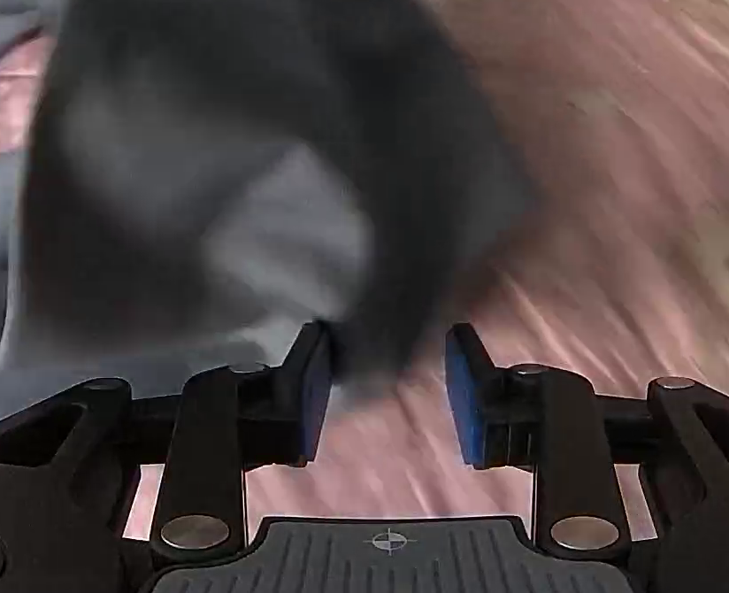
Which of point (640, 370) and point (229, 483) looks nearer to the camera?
point (229, 483)

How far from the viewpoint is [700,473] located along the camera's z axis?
0.224 ft

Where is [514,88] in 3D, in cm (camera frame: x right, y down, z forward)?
(6.1, -8.3, 25.6)

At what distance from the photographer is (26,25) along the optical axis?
0.290 meters

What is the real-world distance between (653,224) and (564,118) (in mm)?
56

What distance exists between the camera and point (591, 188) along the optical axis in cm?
23.5

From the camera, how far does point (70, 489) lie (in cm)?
6.8

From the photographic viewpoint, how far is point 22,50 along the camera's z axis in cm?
29.2

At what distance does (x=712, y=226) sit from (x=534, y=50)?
0.349ft

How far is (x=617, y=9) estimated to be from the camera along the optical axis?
0.265 m

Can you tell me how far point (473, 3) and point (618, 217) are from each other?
0.396 ft

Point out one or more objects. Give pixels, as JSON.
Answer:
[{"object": "trousers", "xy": [223, 94]}]

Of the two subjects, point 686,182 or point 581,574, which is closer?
point 581,574

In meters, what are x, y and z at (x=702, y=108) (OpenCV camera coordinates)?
(0.140, -0.074, 0.241)

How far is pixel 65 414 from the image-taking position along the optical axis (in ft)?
0.284

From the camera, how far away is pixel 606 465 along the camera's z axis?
0.239ft

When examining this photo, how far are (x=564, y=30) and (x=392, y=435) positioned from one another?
0.615 feet
